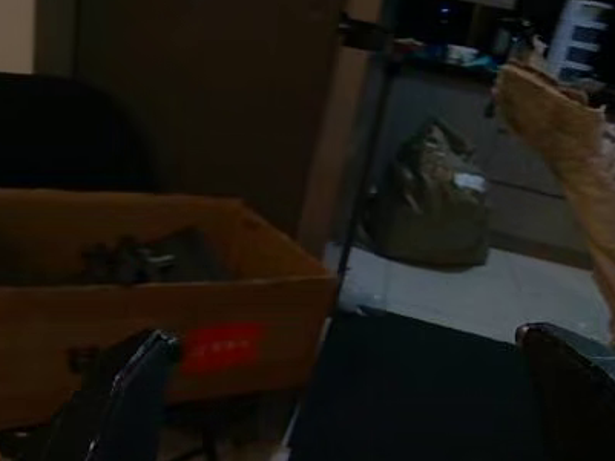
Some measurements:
Q: Going by depth from the camera, is the spot at 589,434 the nearer one relative to the spot at 11,193?
A: yes
Q: what is distance of the spot at 37,89 to the camera
I need it in mm.
A: around 956 mm
Q: Estimate the true distance between the spot at 589,434 and the spot at 91,385. I need it in mm.
A: around 68 mm
Q: Distance, the spot at 152,386 to the spot at 551,391? I need it in mm.
A: around 61 mm
Q: Any idea how far the spot at 11,193 is from the spot at 37,89? I need it in mm.
A: around 183 mm
Q: Give me the range from the camera to the spot at 115,218. I need it in mm.
A: around 938 mm
